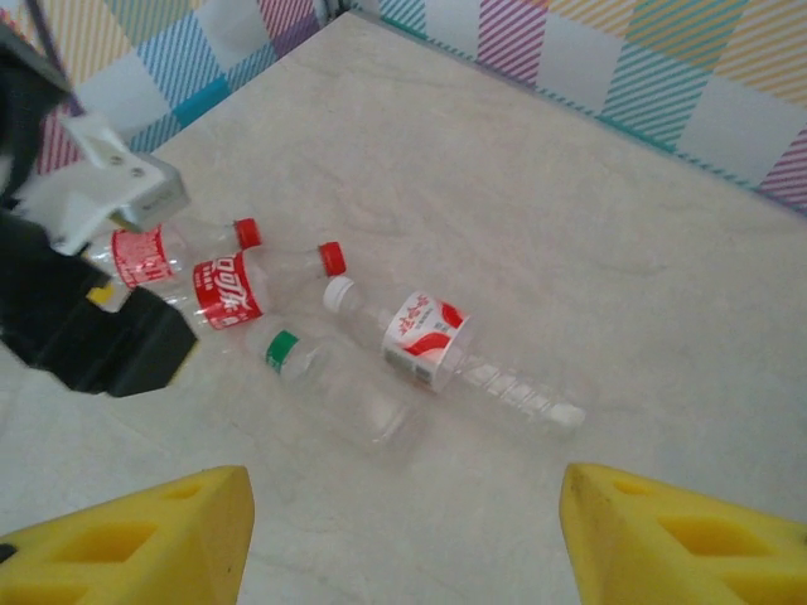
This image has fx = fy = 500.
<question>Would 18 centimeters of travel straight ahead put the fingertips further forward than the red-labelled bottle seen at (x=138, y=257)?</question>
<answer>no</answer>
<question>which direction does the longer white-and-red-labelled bottle seen at (x=429, y=338) need to be dragged to reach the red-labelled bottle seen at (x=138, y=257), right or left?</question>
<answer>left</answer>
